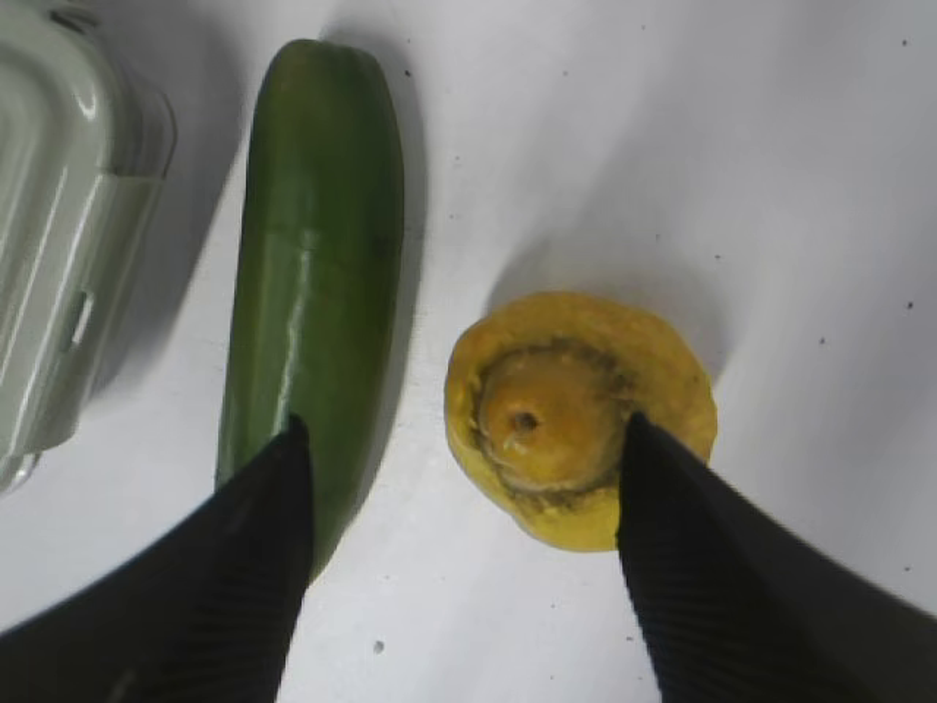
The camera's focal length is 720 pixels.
How should I move — left/right, up/down — so the gripper aims at the cucumber at (315,264)? Use cm. 3.8 to the left and 0.8 up
The pear at (579,415), relative to the gripper: left side or right side? right
How far does the hand have to reach forward to get level with the pear at (579,415)? Use cm. Digits only. 2.2
Tell me the distance from the camera to the cucumber at (315,264). Use cm. Digits only. 19.3
